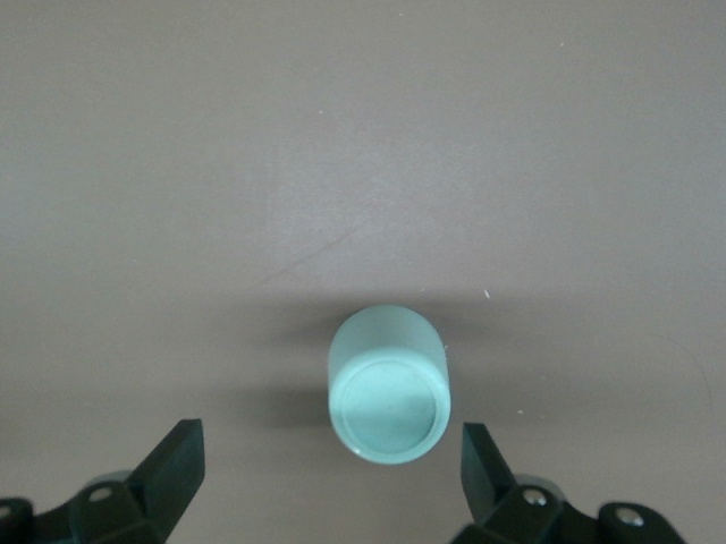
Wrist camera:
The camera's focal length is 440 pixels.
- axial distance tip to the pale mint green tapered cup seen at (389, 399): 0.04 meters
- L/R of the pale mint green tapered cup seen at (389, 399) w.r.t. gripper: right
